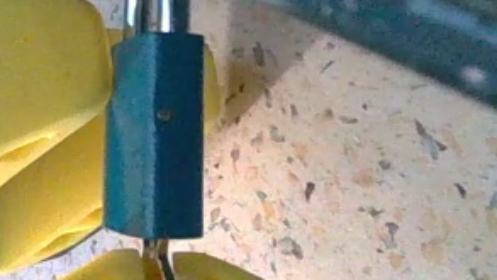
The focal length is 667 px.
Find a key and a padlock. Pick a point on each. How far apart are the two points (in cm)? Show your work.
Key: at (155, 270), depth ~ 8.3 cm
Padlock: at (155, 138), depth ~ 7.6 cm
Gap across the image ~ 1.8 cm
Depth gap = 8.3 - 7.6 = 0.7 cm
Distance = sqrt(gap across the image**2 + depth gap**2) = sqrt(1.8**2 + 0.7**2) = 1.9 cm
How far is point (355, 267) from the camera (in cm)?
11.6
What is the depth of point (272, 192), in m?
0.132
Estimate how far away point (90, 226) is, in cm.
14.0
